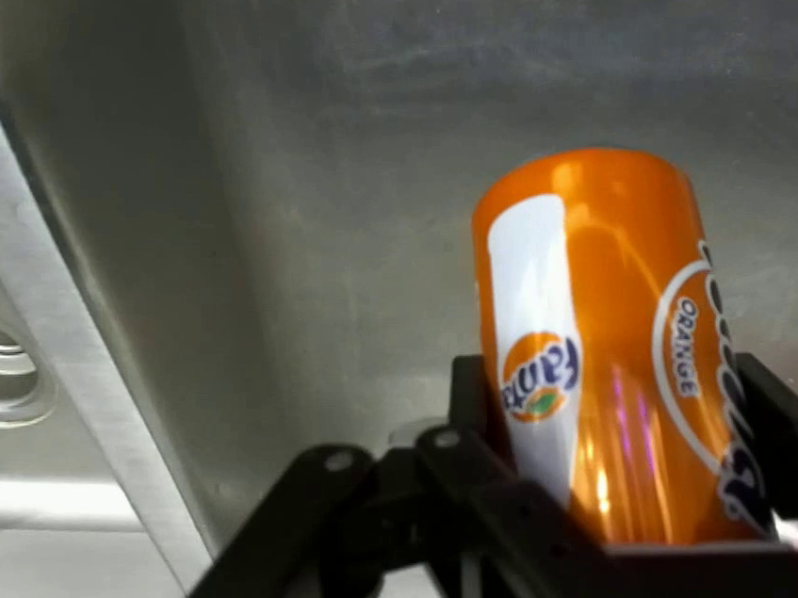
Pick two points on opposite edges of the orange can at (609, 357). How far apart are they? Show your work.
True size: about 5.2 cm
Endpoints: (490, 386), (728, 330)
Size in pixels = sqrt((728 - 490)^2 + (386 - 330)^2) = 244 px
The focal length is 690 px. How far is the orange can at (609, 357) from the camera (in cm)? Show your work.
Depth = focal length * true size / size in pixels = 690 * 5.2 / 244 = 14.7 cm
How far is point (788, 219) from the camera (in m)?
0.320
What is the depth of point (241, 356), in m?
0.317
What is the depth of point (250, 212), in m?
0.308
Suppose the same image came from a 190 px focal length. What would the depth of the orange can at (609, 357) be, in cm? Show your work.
Depth = focal length * true size / size in pixels = 190 * 5.2 / 244 = 4.0 cm
